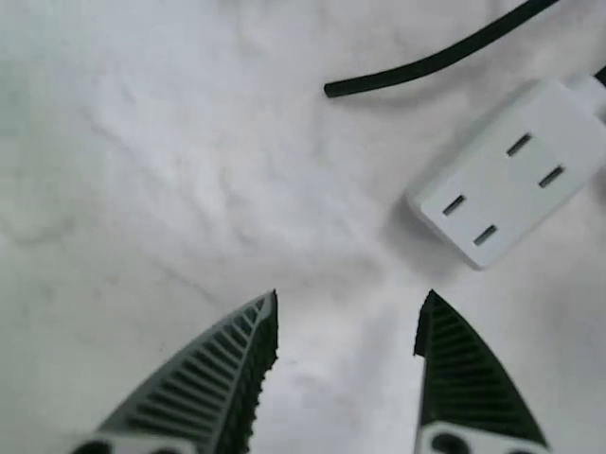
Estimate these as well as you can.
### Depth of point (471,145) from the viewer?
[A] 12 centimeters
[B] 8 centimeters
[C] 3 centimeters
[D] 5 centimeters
[A]

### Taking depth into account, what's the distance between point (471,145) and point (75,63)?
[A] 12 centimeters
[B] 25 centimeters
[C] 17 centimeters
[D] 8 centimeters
[A]

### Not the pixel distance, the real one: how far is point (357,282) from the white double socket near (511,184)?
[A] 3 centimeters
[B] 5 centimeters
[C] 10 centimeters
[B]

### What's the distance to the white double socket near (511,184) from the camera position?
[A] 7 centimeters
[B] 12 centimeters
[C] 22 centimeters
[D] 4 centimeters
[B]

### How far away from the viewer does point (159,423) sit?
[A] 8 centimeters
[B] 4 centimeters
[A]

